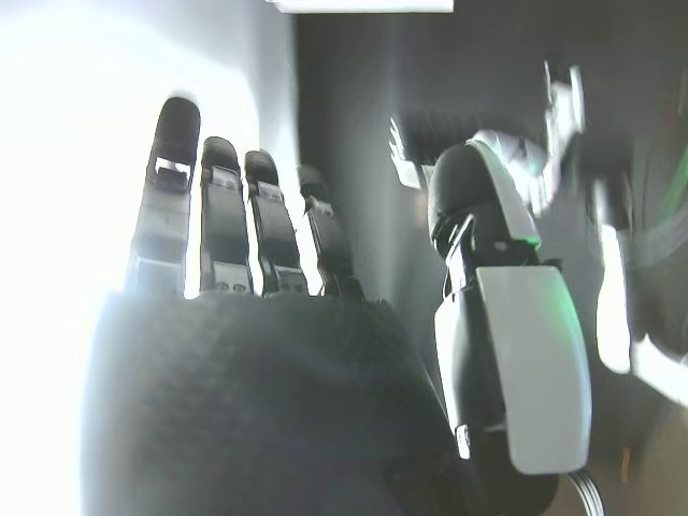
**Question:** How far would I have to move to get from point <489, 24> to point <564, 19> in a straight line (m)?
**Answer:** around 0.136 m

**Question:** Please verify whether the lens is less than 0.3 m from point <493, 49>.
**Answer:** nope

**Question:** From where this photo was taken, how far away is point <469, 53> (m)?
**Answer:** around 0.671 m

